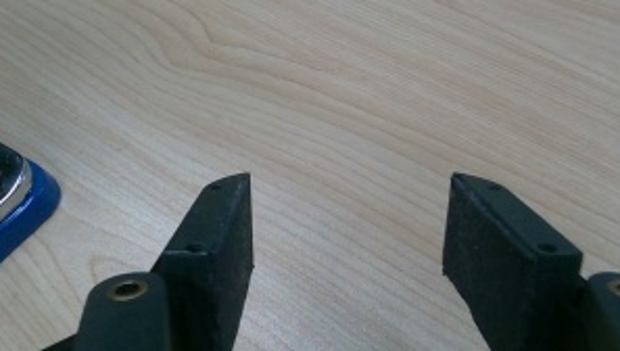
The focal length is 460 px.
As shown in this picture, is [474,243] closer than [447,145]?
Yes

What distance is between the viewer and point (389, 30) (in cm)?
24.1

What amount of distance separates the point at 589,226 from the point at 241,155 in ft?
0.448

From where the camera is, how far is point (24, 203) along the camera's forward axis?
0.161 m

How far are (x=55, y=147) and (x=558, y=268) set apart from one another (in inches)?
7.55

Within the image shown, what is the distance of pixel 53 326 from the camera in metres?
0.144

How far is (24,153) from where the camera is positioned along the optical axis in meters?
0.189

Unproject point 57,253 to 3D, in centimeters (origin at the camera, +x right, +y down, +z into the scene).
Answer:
(-8.9, 2.8, 16.0)

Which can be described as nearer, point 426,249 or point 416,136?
point 426,249

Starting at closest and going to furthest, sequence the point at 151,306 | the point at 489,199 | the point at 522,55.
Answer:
the point at 151,306
the point at 489,199
the point at 522,55

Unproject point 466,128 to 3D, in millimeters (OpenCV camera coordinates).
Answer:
(68, -20, 197)

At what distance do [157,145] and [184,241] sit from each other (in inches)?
5.03

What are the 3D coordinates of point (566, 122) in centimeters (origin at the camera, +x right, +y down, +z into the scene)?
(11.4, -2.4, 20.0)

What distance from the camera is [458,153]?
0.189 meters

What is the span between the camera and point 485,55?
229 mm

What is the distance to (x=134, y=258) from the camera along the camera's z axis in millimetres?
159

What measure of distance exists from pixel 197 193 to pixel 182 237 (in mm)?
103

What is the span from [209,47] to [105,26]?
0.061m

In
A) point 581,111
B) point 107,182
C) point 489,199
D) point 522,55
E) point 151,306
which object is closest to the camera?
point 151,306

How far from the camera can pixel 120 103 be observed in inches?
8.14

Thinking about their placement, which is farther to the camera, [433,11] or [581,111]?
[433,11]

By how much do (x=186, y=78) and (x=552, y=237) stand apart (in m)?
0.184

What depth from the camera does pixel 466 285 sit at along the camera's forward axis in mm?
92
